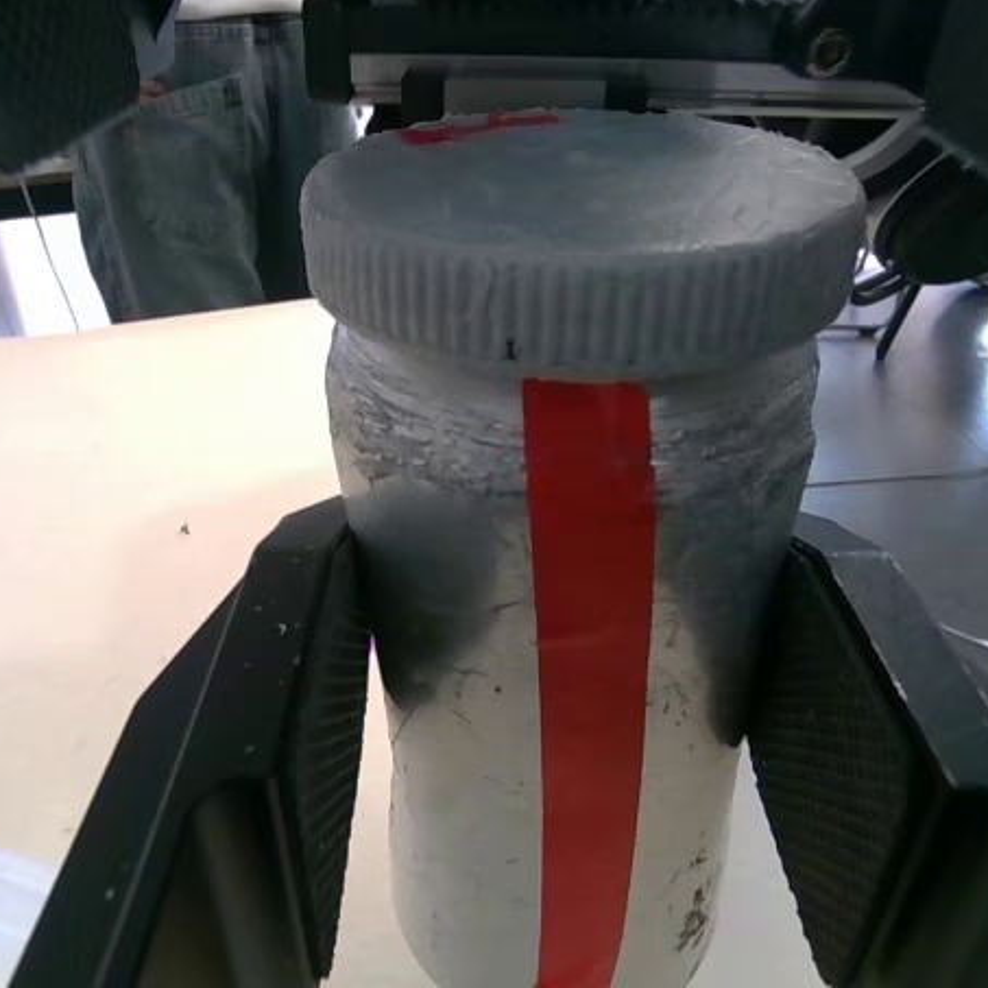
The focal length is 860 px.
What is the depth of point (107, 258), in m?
0.902
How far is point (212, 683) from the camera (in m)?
0.065
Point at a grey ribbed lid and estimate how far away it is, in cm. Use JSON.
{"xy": [583, 236], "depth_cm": 6.0}
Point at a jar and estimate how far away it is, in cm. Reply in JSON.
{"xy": [587, 659], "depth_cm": 7.2}
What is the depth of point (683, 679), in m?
0.075
